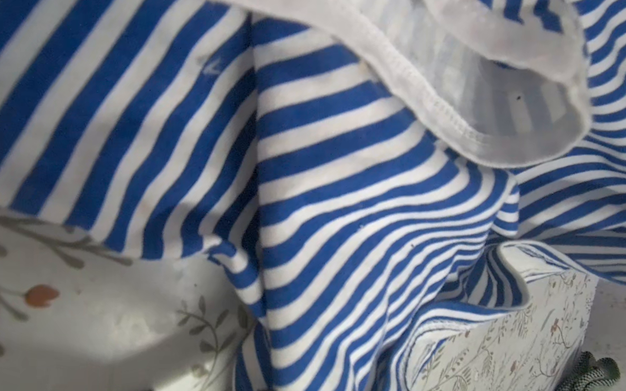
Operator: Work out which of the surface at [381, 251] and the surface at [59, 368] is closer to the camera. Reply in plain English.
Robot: The surface at [59, 368], I think.
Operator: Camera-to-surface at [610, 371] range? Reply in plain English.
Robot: 0.546 m.
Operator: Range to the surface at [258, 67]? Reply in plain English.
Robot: 0.076 m from the camera.
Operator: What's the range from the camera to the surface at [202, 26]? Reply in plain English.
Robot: It's roughly 0.070 m from the lens.
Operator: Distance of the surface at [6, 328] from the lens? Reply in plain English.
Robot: 0.058 m from the camera.
